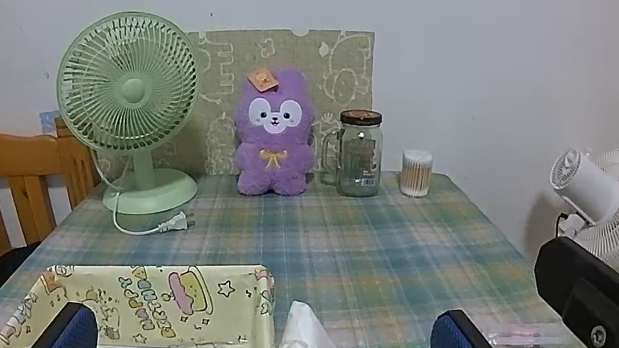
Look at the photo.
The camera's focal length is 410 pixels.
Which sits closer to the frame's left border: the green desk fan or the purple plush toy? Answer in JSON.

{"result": "the green desk fan"}

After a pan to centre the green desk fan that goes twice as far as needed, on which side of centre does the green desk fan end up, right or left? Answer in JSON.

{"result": "right"}

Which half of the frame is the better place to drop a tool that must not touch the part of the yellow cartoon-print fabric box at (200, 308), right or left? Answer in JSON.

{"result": "right"}

